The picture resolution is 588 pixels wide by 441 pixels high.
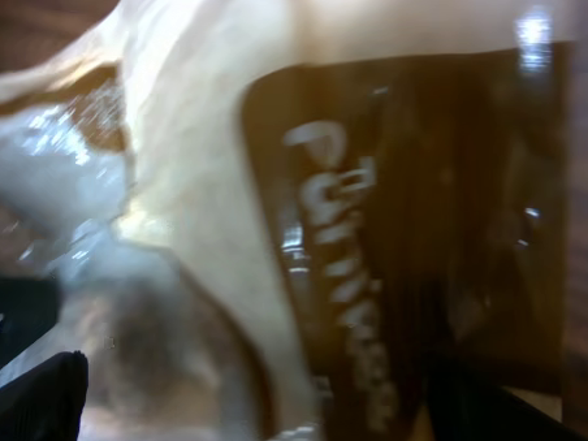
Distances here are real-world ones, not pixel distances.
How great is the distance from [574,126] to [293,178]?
0.055 m

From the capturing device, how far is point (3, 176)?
4.81 inches

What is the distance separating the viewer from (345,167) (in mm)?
95

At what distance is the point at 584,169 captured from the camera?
8.2 cm

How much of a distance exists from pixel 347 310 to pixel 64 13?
0.377 feet

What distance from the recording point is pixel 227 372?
112 mm

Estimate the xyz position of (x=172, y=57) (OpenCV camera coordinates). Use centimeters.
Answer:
(-3.1, -4.1, 10.5)

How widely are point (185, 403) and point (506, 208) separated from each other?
0.094m

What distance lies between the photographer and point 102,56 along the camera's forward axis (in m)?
0.112

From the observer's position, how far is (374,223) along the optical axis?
0.313ft

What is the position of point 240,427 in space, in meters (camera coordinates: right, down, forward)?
(-0.014, 0.055, 0.111)

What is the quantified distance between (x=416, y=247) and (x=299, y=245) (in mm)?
26

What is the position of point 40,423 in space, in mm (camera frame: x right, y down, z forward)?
(-47, 38, 74)

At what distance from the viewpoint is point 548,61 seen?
8.1 centimetres

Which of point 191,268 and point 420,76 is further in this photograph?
point 191,268

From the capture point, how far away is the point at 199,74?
10.3 cm

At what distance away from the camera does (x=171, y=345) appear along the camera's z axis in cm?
11.6

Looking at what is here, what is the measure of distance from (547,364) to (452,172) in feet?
0.145

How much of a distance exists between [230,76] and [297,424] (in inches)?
3.49

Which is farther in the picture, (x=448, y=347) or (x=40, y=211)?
(x=40, y=211)
